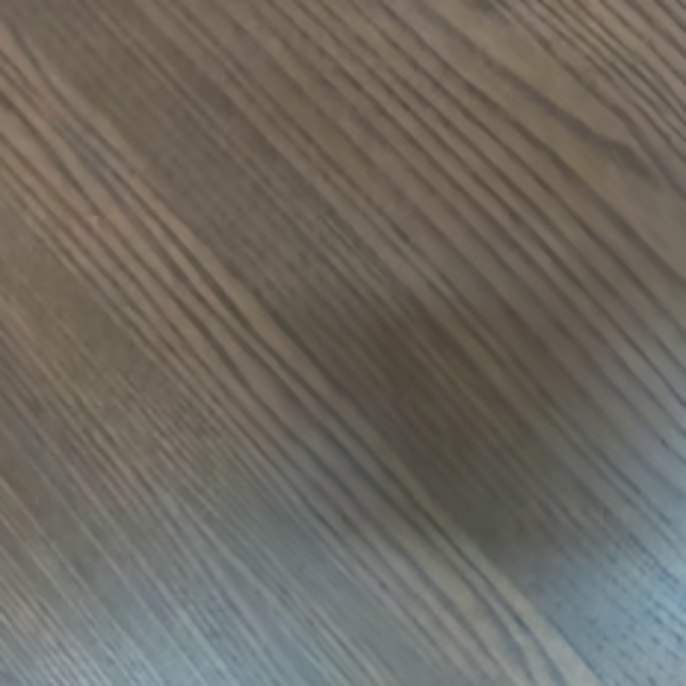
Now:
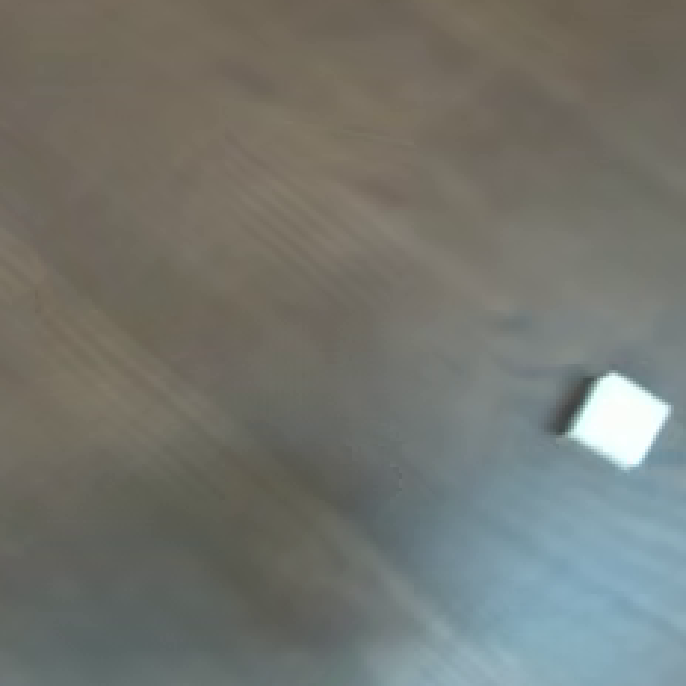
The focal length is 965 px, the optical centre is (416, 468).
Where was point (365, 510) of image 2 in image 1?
[558, 587]
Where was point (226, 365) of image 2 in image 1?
[402, 376]
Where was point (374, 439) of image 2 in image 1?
[583, 496]
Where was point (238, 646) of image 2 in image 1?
out of view
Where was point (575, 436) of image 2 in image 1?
out of view
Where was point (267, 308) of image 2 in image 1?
[464, 307]
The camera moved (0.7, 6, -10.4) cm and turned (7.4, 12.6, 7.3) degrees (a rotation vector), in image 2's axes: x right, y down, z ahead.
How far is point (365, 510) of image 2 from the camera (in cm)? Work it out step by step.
In image 1: (558, 587)
Lens distortion: small
Without the rotation = (558, 587) rotated by (-7.4, -12.6, -7.3) degrees = (368, 709)
Disparity in y = 709 − 510 = 199 px
Pixels from centre = 709 − 468 = 241 px
Depth = (focal length × move down − pixels from centre × move ahead) / disparity = (965 × 6 − 241 × (-10.4)) / 199 = (5790 − (-2506.4)) / 199 = 8296.4 / 199 = 41.7 cm
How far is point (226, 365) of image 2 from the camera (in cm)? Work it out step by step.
In image 1: (402, 376)
Lens distortion: small
Without the rotation = (402, 376) rotated by (-7.4, -12.6, -7.3) degrees = (182, 517)
Disparity in y = 517 − 365 = 152 px
Pixels from centre = 517 − 468 = 49 px
Depth = (focal length × move down − pixels from centre × move ahead) / disparity = (965 × 6 − 49 × (-10.4)) / 152 = (5790 − (-509.6)) / 152 = 6299.6 / 152 = 41.4 cm
